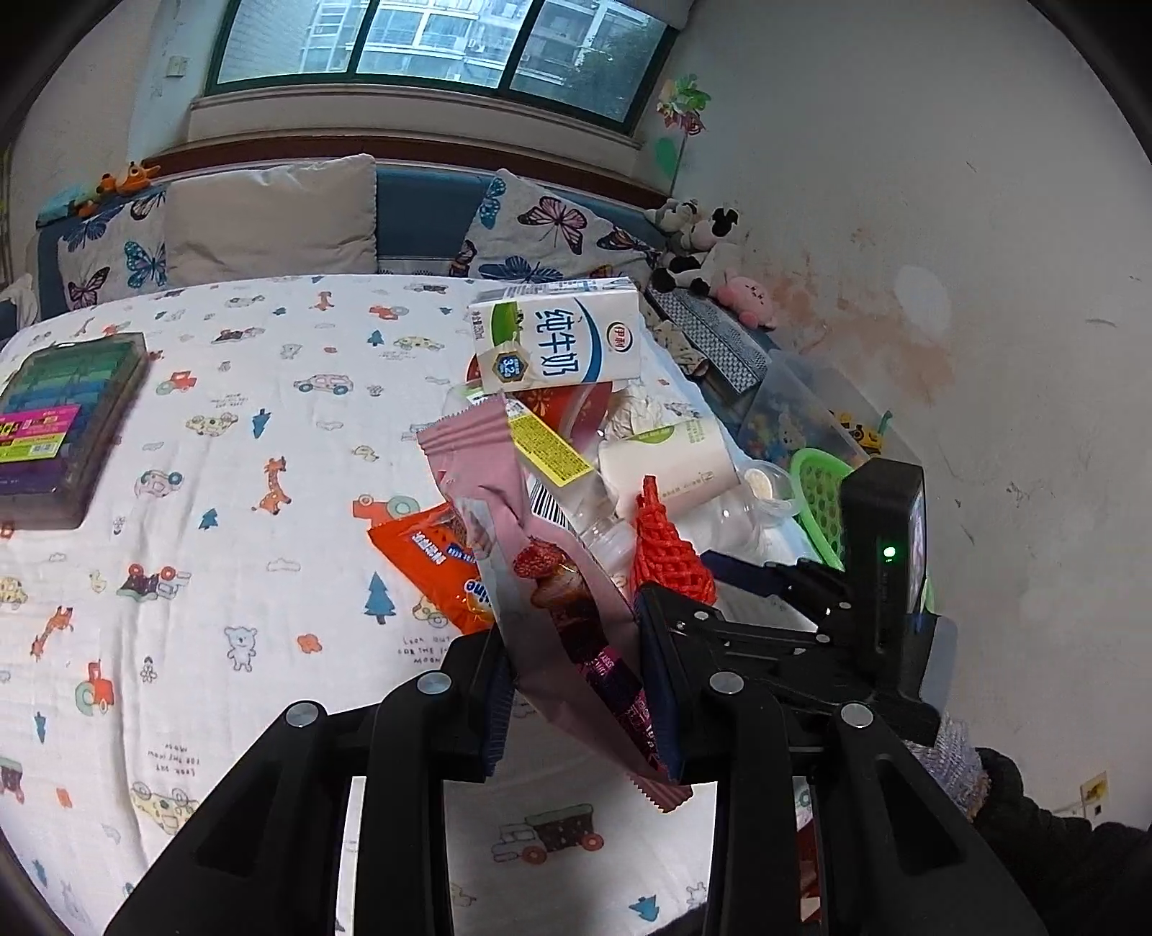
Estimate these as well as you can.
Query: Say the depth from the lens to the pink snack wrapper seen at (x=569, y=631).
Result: 10.1 centimetres
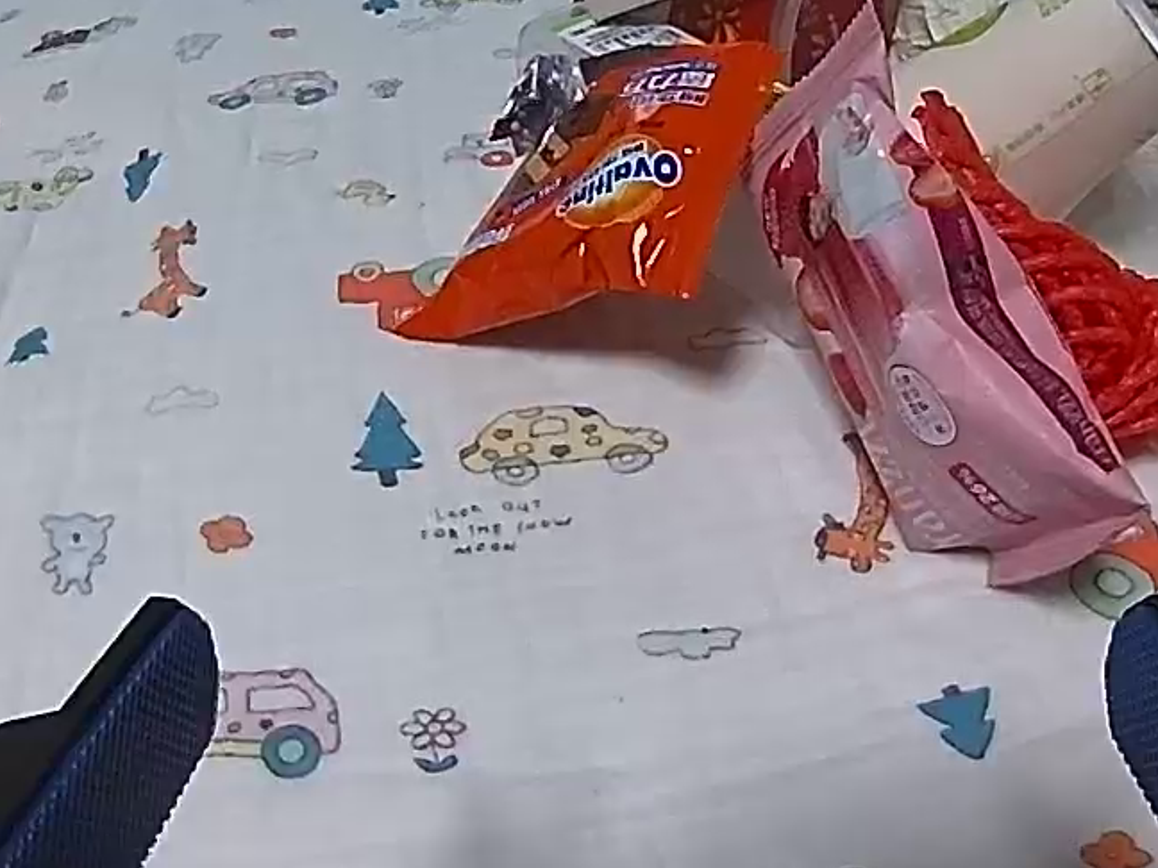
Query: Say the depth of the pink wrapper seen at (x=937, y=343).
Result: 21.5 centimetres
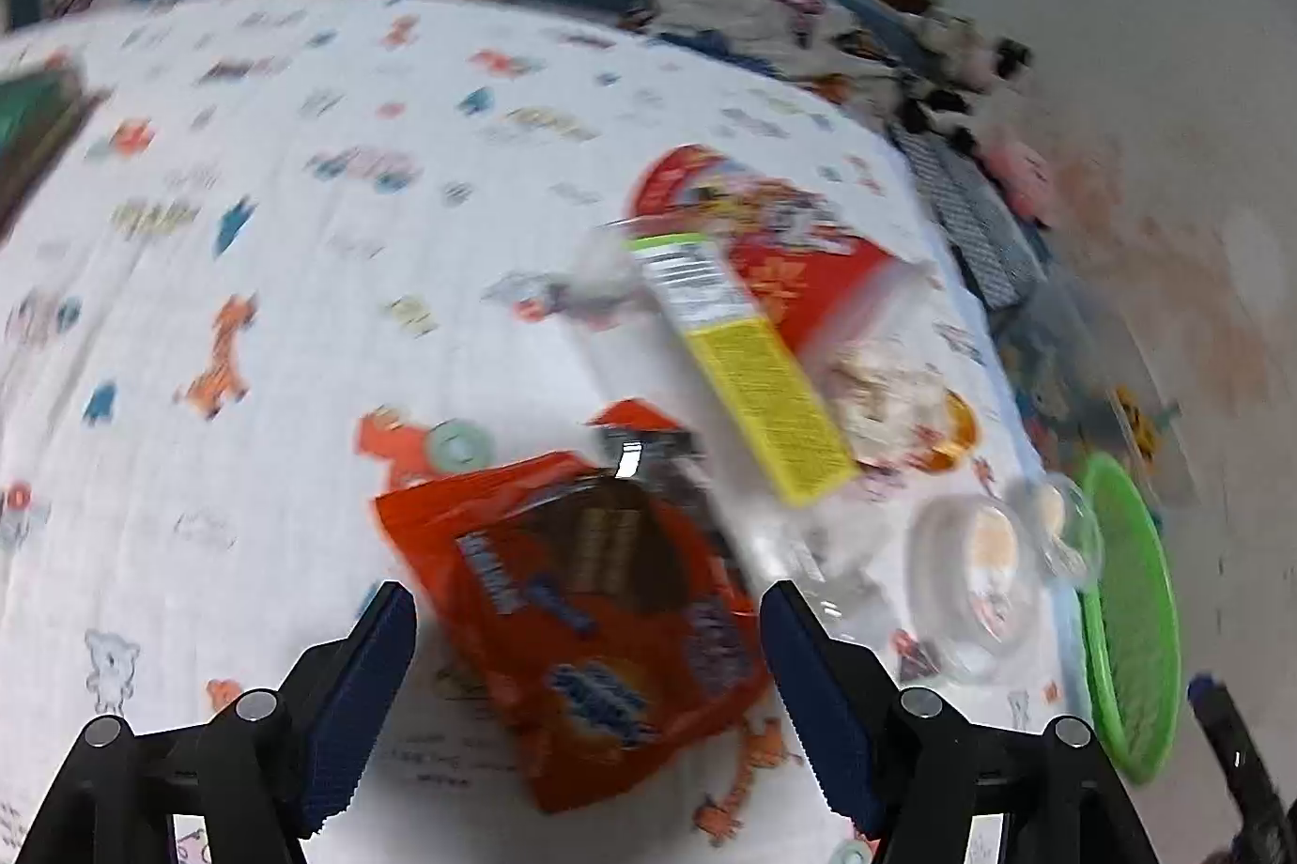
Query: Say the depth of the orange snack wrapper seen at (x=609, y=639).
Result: 14.8 centimetres
